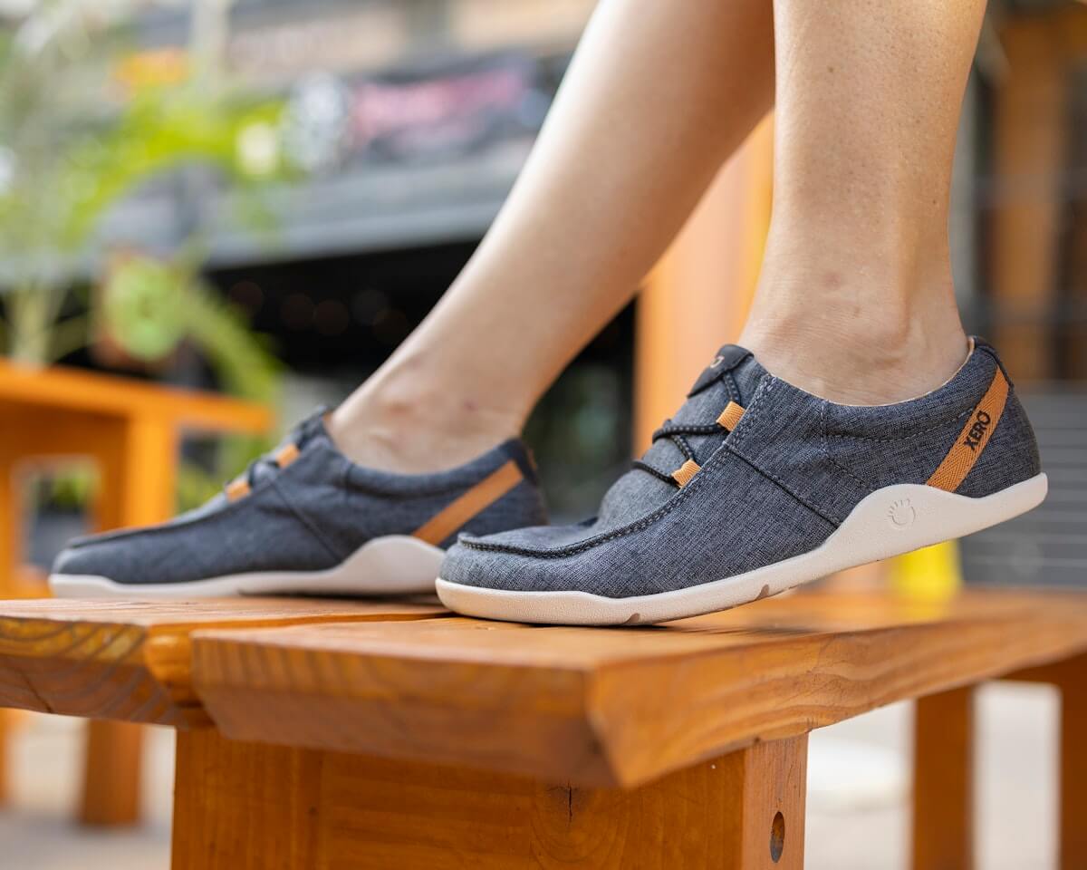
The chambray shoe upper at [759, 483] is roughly 9.0 cm across.
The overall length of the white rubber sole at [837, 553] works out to 25.7 cm.
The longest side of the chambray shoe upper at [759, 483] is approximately 25.3 cm.
